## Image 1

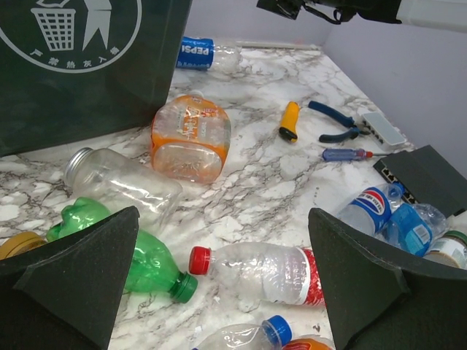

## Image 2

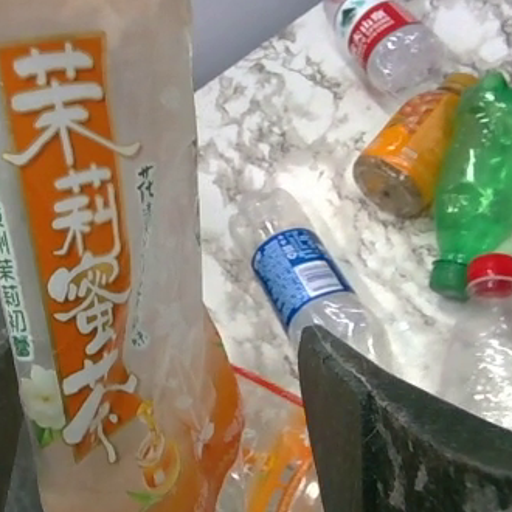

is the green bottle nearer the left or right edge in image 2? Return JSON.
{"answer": "right"}
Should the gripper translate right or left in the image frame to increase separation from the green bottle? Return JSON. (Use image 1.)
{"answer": "right"}
